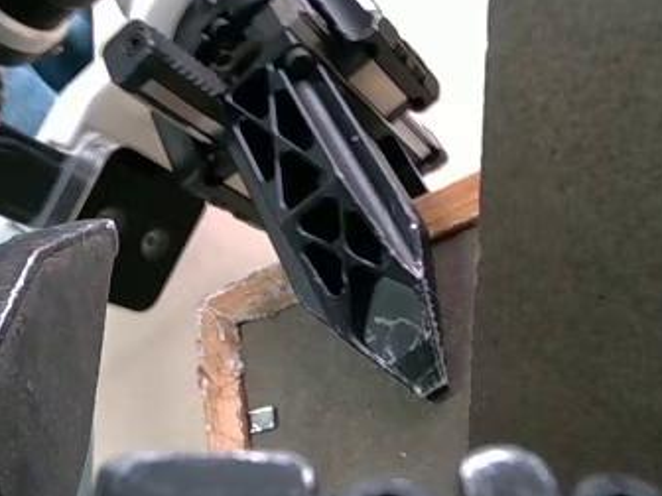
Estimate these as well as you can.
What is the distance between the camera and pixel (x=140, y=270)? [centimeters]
19.3 centimeters
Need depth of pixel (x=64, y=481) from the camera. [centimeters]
7.6 centimeters
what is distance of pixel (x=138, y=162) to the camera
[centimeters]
18.9 centimeters
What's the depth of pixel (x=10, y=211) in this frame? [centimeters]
18.3 centimeters
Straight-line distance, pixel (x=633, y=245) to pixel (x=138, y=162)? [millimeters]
143 millimeters
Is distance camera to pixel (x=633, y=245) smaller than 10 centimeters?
Yes
